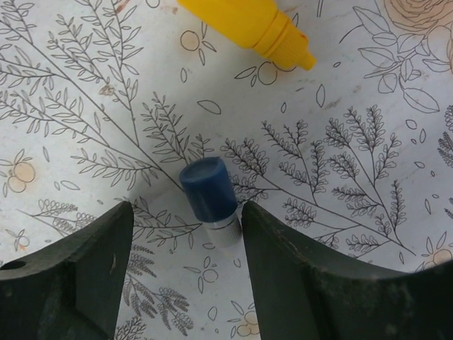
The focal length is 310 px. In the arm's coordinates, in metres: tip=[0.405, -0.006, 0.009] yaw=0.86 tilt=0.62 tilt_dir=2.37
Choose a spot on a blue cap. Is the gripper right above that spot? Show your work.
Blue cap: pixel (203, 176)
Spot straight below the gripper: (186, 204)
Offset right in the image ≈ 0.007 m
Offset up in the image ≈ 0.019 m
Image right, in the arm's axes = (cos(yaw), sin(yaw)) = (cos(0.86), sin(0.86)) = (0.652, 0.758)
Image up, in the arm's axes = (-sin(yaw), cos(yaw)) = (-0.758, 0.652)
Move = offset right * image right + offset up * image up = 0.007 * (0.652, 0.758) + 0.019 * (-0.758, 0.652) = (-0.010, 0.018) m
Goal = tip + move = (0.405, -0.006) + (-0.010, 0.018) = (0.395, 0.012) m
Distance to move = sqrt((-0.010)^2 + 0.018^2) = 0.021 m
Lined up (within 0.02 m)? 0.021 >= 0.02, so no
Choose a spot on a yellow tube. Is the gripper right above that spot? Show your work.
Yellow tube: pixel (243, 14)
Spot straight below the gripper: (186, 204)
Offset right in the image ≈ 0.022 m
Offset up in the image ≈ 0.082 m
Image right, in the arm's axes = (cos(yaw), sin(yaw)) = (cos(0.86), sin(0.86)) = (0.652, 0.758)
Image up, in the arm's axes = (-sin(yaw), cos(yaw)) = (-0.758, 0.652)
Move = offset right * image right + offset up * image up = 0.022 * (0.652, 0.758) + 0.082 * (-0.758, 0.652) = (-0.048, 0.070) m
Goal = tip + move = (0.405, -0.006) + (-0.048, 0.070) = (0.357, 0.064) m
Distance to move = sqrt((-0.048)^2 + 0.070^2) = 0.085 m
Lined up (within 0.02 m)? 0.085 >= 0.02, so no
